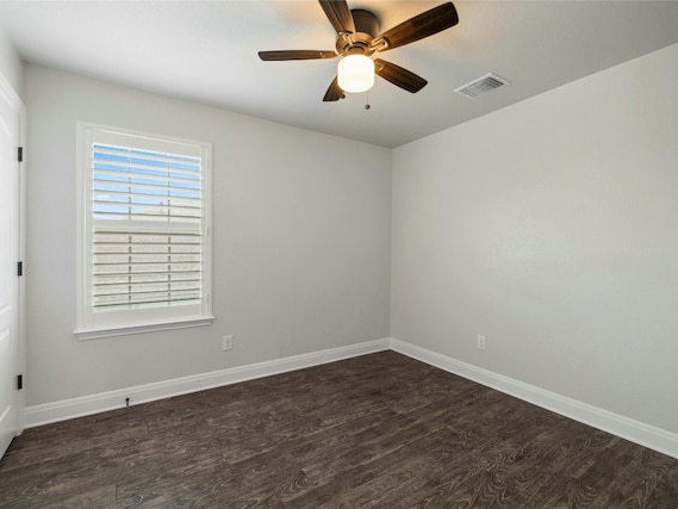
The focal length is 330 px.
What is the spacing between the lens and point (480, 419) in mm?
2636

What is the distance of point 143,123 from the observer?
9.13 ft

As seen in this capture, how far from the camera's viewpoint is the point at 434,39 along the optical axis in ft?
6.92

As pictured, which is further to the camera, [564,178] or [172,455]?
[564,178]

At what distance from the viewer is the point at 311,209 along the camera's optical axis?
3738mm

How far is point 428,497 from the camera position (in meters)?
1.80

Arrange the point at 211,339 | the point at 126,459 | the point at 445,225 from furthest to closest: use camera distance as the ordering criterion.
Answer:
1. the point at 445,225
2. the point at 211,339
3. the point at 126,459

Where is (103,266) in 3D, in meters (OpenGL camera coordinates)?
(-1.88, -0.09, -2.63)

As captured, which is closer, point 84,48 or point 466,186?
point 84,48

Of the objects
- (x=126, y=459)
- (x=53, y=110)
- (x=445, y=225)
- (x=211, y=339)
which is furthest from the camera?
(x=445, y=225)

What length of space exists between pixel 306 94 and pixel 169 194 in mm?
1461

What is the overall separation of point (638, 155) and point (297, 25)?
8.08ft

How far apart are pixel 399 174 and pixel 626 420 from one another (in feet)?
10.4

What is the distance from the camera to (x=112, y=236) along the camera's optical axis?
8.71ft

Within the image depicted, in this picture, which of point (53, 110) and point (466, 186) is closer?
point (53, 110)

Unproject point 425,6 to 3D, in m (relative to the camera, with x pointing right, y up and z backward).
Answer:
(0.47, 1.35, -1.83)

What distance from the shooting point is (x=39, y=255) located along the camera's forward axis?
242 cm

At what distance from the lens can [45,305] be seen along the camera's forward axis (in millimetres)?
2450

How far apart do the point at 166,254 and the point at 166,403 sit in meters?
1.26

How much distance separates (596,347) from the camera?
257 cm

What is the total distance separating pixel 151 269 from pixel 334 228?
1936 mm

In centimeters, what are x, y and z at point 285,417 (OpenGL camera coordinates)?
(-42, -128, -260)

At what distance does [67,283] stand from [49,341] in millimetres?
446
